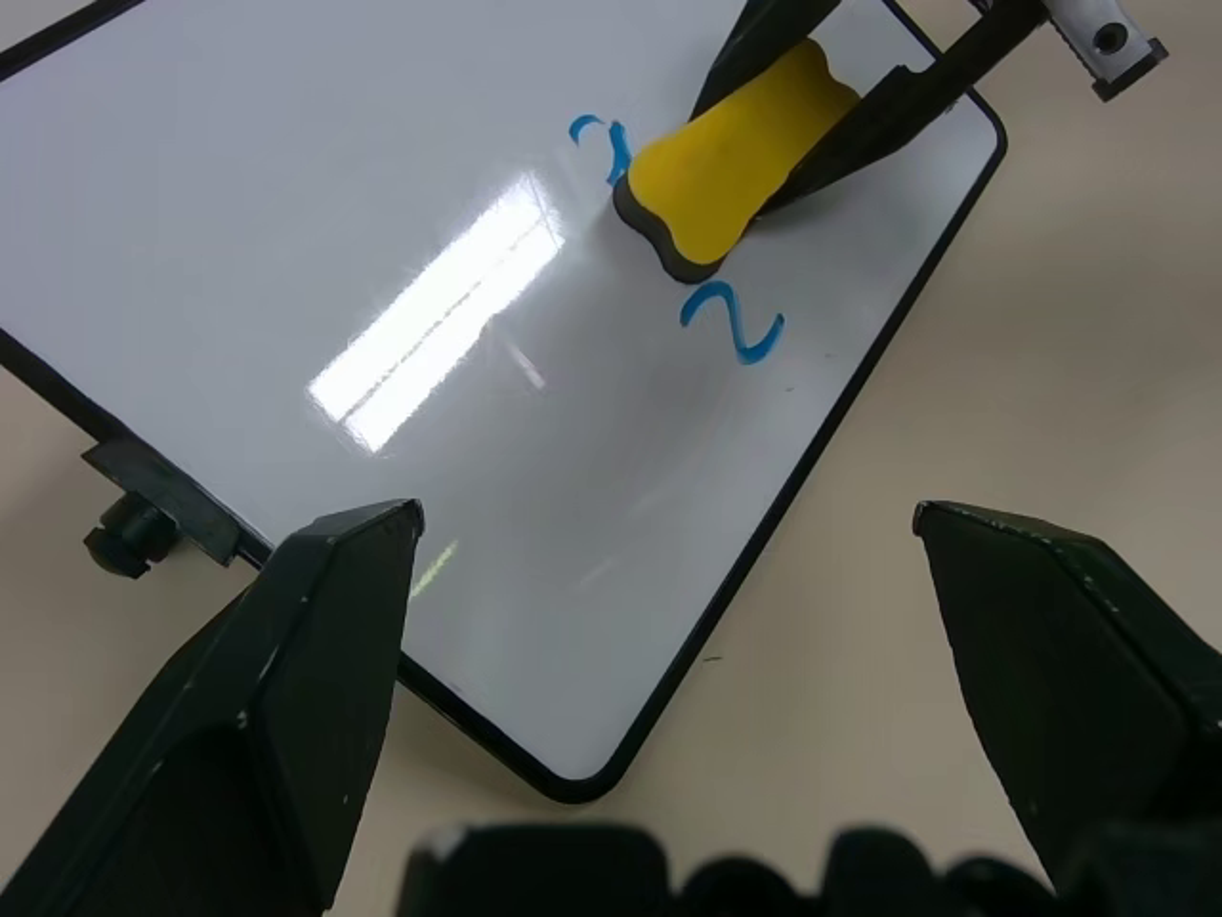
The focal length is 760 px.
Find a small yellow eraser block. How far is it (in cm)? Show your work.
Location: (694, 190)
Endpoints: (653, 241), (816, 44)
Span in pixels = sqrt((816 - 653)^2 + (241 - 44)^2) = 256 px
Physical span: about 6.9 cm
Distance = focal length * physical span / span in pixels = 760 * 6.9 / 256 = 20.5 cm
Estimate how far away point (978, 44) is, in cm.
17.0
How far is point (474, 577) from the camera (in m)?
0.17
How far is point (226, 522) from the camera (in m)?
0.15
